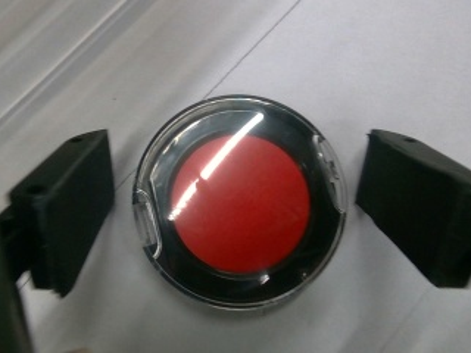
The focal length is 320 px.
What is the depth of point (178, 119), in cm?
9.8
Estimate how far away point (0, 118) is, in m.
0.103
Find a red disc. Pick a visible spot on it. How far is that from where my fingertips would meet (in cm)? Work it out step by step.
Where the fingertips would meet: at (230, 162), depth ≈ 10.8 cm
Red disc: at (239, 215), depth ≈ 9.3 cm
Forward = object depth - fingertip depth = 9.3 - 10.8 = -1.5 cm
Right of the fingertips ≈ 0.2 cm
Down from the fingertips ≈ 1.6 cm
Straight-line distance = √(forward² + right² + down²) = √((-1.5)² + 0.2² + 1.6²) = 2.2 cm
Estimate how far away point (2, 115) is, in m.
0.104
